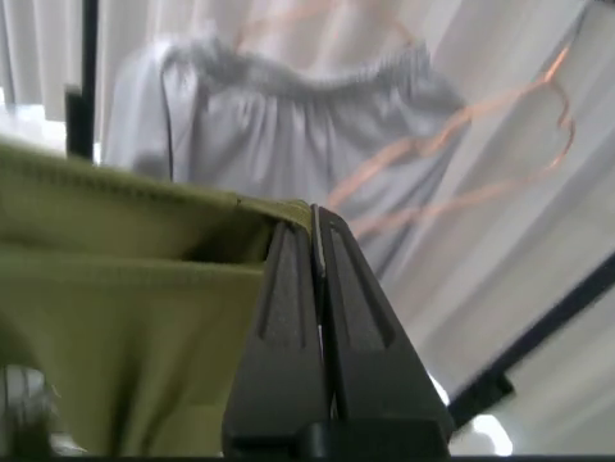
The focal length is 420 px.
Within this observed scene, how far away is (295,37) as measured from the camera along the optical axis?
1.058 meters

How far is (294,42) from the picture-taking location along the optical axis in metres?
1.065

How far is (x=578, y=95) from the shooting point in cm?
84.0

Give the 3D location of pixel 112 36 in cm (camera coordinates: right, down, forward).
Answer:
(-64.4, -64.1, 130.7)

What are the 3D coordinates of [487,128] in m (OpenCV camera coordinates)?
(0.393, -0.224, 0.938)

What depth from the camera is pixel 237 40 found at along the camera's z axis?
1.130 m

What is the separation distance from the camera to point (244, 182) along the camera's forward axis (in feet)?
1.547

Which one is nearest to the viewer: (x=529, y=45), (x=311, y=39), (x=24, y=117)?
(x=529, y=45)

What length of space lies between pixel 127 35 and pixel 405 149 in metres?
1.171

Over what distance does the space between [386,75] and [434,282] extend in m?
0.813

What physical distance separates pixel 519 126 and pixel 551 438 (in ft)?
2.881

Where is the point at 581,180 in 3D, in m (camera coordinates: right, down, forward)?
(0.564, -0.105, 0.895)

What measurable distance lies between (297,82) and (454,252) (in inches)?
31.74

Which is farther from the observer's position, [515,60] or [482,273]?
[482,273]

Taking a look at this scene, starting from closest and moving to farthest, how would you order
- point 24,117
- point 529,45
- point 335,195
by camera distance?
point 335,195 < point 529,45 < point 24,117

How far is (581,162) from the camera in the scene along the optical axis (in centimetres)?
88.0

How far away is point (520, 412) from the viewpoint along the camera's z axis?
1237 millimetres

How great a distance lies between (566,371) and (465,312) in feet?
0.936

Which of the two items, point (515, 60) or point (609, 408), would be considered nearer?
point (515, 60)

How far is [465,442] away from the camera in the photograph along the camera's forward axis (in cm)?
124.7

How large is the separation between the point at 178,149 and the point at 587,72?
80.8 cm

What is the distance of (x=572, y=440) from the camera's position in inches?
45.85

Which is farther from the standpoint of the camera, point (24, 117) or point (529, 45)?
point (24, 117)
